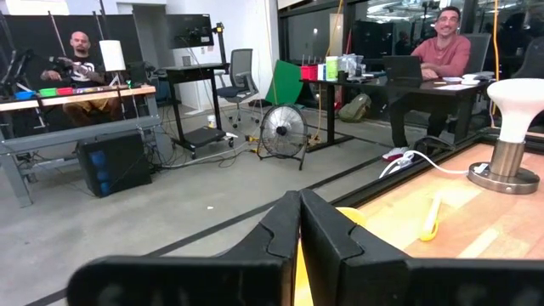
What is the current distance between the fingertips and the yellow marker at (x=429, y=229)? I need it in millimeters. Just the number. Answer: 337
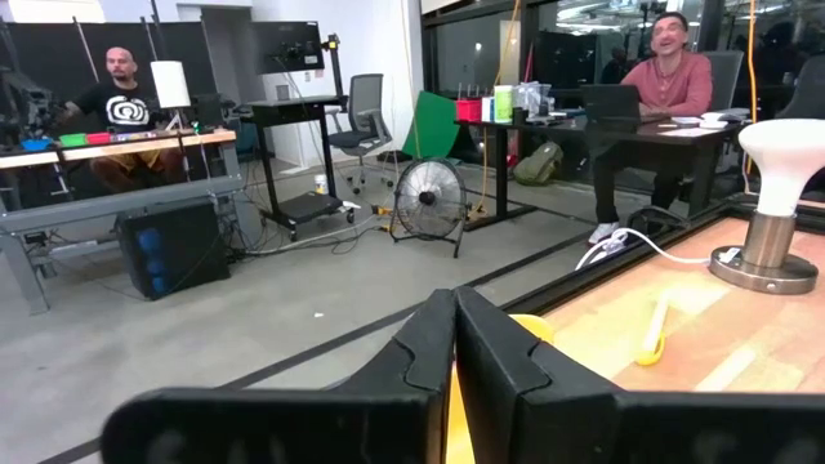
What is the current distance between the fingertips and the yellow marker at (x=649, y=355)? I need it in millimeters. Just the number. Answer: 331
